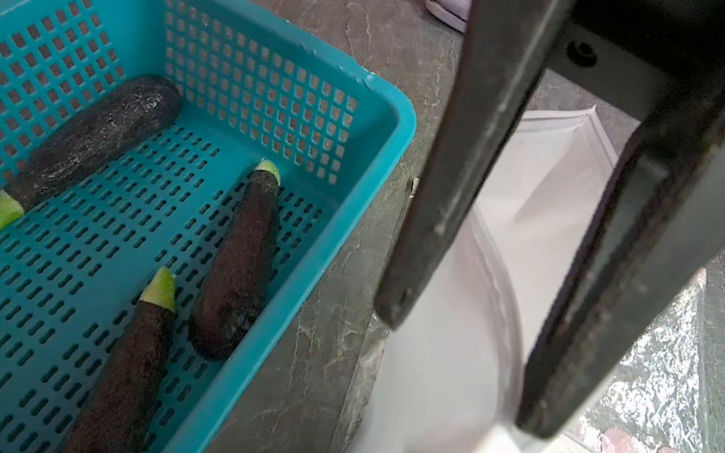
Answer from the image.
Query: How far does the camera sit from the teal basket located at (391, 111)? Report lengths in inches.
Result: 12.9 inches or so.
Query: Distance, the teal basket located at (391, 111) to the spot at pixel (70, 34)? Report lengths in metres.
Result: My estimate is 0.231 metres.
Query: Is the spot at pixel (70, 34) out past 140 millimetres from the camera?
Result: Yes
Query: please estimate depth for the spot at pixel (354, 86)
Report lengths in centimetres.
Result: Around 33.8 centimetres.
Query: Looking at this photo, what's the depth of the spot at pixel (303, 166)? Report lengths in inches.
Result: Maybe 15.8 inches.
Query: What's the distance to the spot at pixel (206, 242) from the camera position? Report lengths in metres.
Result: It's 0.371 metres away.
